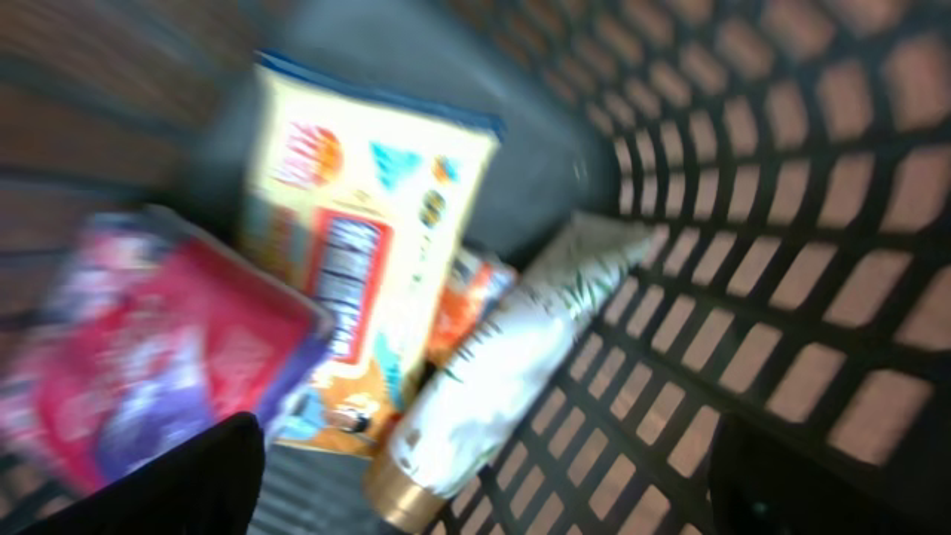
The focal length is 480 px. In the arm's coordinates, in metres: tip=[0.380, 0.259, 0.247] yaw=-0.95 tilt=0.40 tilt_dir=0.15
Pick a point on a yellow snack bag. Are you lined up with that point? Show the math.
Yellow snack bag: at (372, 161)
Spot straight below the gripper: (414, 294)
Gap right in the picture ~ -0.024 m
Gap up in the picture ~ 0.076 m
Picture right, in the arm's axes = (cos(yaw), sin(yaw)) = (cos(-0.95), sin(-0.95)) = (0.582, -0.813)
Picture up, in the arm's axes = (-sin(yaw), cos(yaw)) = (0.813, 0.582)
Move = gap right * picture right + gap up * picture up = -0.024 * (0.582, -0.813) + 0.076 * (0.813, 0.582) = (0.048, 0.064) m
Goal = tip + move = (0.380, 0.259) + (0.048, 0.064) = (0.428, 0.323) m
Length of the move = sqrt(0.048**2 + 0.064**2) = 0.080 m
Lined up (within 0.02 m)? 0.080 >= 0.02, so no
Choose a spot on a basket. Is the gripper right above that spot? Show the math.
Basket: at (731, 121)
Spot straight below the gripper: (414, 294)
Gap right in the picture ~ 0.136 m
Gap up in the picture ~ 0.089 m
Picture right, in the arm's axes = (cos(yaw), sin(yaw)) = (cos(-0.95), sin(-0.95)) = (0.582, -0.813)
Picture up, in the arm's axes = (-sin(yaw), cos(yaw)) = (0.813, 0.582)
Move = gap right * picture right + gap up * picture up = 0.136 * (0.582, -0.813) + 0.089 * (0.813, 0.582) = (0.152, -0.059) m
Goal = tip + move = (0.380, 0.259) + (0.152, -0.059) = (0.532, 0.200) m
Length of the move = sqrt(0.152**2 + (-0.059)**2) = 0.163 m
Lined up (within 0.02 m)? 0.163 >= 0.02, so no
